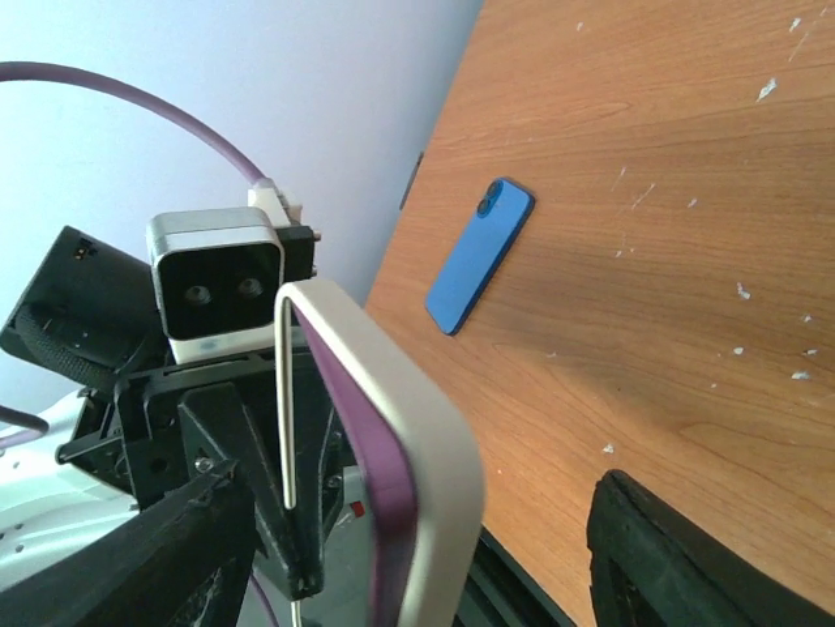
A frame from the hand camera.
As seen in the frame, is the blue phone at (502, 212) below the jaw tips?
No

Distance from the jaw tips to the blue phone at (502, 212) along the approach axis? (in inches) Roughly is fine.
Approx. 15 inches

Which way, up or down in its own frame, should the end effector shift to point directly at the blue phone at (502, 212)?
Down

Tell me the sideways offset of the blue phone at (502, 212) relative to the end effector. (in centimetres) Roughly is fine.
Right 7 centimetres

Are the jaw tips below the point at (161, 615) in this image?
No

